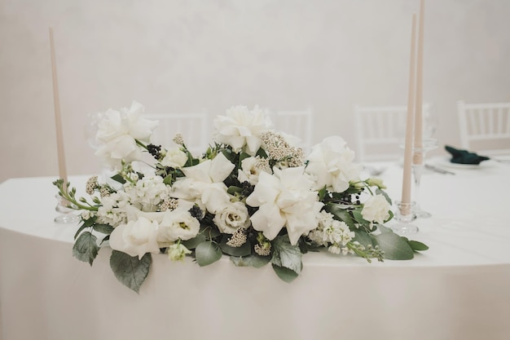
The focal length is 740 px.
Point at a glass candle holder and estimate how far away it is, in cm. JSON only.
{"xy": [405, 218], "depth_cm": 125.6}
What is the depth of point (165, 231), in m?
1.087
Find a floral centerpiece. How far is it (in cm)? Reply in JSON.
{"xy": [230, 200], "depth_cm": 112.5}
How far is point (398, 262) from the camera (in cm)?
112.5
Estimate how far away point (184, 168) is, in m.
1.147
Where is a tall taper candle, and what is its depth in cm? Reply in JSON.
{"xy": [410, 124], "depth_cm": 119.3}
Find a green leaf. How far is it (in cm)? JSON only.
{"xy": [130, 269], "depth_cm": 113.0}
